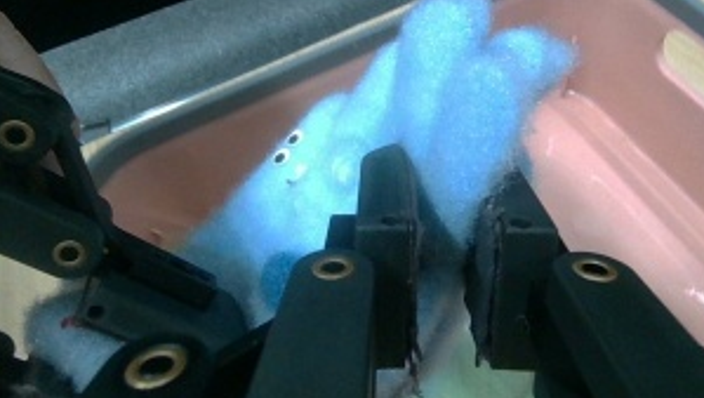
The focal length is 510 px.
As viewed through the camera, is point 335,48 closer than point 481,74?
No

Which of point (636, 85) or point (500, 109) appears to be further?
point (636, 85)

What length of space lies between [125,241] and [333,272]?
0.141 feet

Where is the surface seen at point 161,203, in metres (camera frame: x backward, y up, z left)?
(-0.238, -0.002, 0.086)

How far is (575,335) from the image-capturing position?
6.1 cm

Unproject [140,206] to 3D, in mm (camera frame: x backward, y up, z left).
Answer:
(-231, -3, 93)

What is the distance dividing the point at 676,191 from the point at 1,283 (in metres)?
0.358

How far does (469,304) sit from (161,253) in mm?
57

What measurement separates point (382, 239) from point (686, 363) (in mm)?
39

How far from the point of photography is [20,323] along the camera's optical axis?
0.908 feet

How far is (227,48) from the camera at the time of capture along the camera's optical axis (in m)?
1.159

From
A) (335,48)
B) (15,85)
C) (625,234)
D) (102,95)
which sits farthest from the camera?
(102,95)

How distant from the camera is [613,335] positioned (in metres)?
0.056

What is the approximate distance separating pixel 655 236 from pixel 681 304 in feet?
0.110

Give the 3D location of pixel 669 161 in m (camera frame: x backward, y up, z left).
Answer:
(-0.244, 0.019, -0.159)

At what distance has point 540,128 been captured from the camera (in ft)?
0.920

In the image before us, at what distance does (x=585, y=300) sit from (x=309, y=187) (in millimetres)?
56

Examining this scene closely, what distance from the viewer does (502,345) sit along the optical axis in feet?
0.254

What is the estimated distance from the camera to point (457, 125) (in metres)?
0.089

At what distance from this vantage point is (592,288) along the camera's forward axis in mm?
64

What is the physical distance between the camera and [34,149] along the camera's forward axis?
0.286 feet

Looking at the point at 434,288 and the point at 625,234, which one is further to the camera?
the point at 625,234

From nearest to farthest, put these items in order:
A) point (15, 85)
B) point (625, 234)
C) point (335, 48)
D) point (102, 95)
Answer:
point (15, 85) < point (335, 48) < point (625, 234) < point (102, 95)
